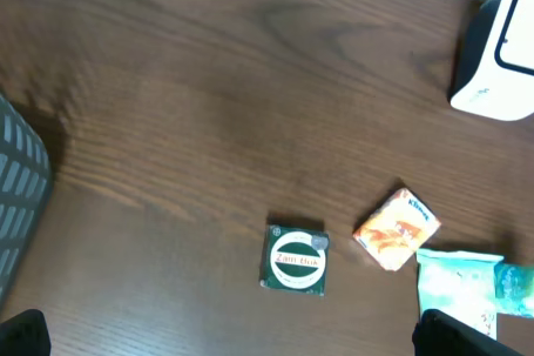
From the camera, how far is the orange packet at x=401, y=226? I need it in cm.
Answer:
38.9
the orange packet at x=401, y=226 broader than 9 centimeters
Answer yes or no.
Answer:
no
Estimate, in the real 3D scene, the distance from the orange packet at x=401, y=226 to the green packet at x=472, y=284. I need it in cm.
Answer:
9.2
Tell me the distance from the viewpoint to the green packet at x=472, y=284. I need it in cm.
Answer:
38.4
